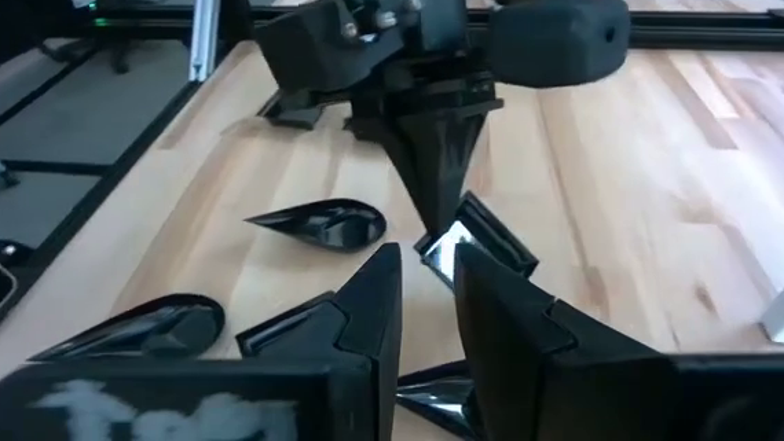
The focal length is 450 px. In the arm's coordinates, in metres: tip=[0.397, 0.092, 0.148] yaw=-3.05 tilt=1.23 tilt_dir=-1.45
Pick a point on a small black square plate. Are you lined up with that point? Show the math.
Small black square plate: pixel (477, 228)
Going straight down, the gripper lands: below the picture
Offset right in the picture: about 0.028 m
Offset up in the picture: about 0.113 m
Picture right, in the arm's axes = (cos(yaw), sin(yaw)) = (cos(-3.05), sin(-3.05)) = (-0.996, -0.091)
Picture up, in the arm's axes = (-sin(yaw), cos(yaw)) = (0.091, -0.996)
Move = offset right * picture right + offset up * picture up = 0.028 * (-0.996, -0.091) + 0.113 * (0.091, -0.996) = (-0.018, -0.115) m
New position = tip + move = (0.397, 0.092) + (-0.018, -0.115) = (0.379, -0.023) m
Distance to move = sqrt((-0.018)^2 + (-0.115)^2) = 0.116 m
Lined up (within 0.02 m)? 0.116 >= 0.02, so no
